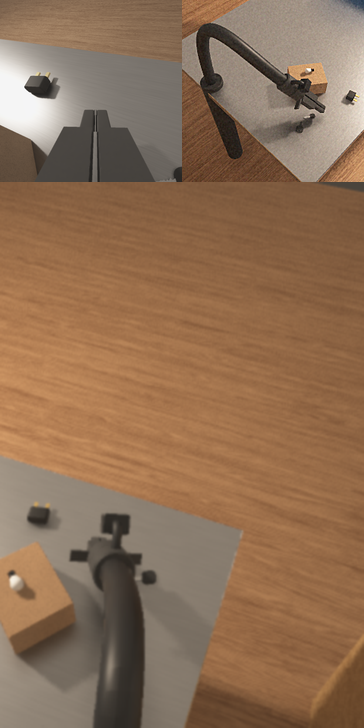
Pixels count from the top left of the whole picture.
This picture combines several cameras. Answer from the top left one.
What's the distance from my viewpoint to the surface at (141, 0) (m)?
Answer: 1.75 meters
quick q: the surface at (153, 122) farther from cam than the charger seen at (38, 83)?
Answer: no
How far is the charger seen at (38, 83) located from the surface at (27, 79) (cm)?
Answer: 6 centimeters
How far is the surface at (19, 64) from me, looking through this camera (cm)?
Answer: 30 centimeters
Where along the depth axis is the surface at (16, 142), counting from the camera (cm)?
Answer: 15 centimeters
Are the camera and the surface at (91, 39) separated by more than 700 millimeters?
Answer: yes
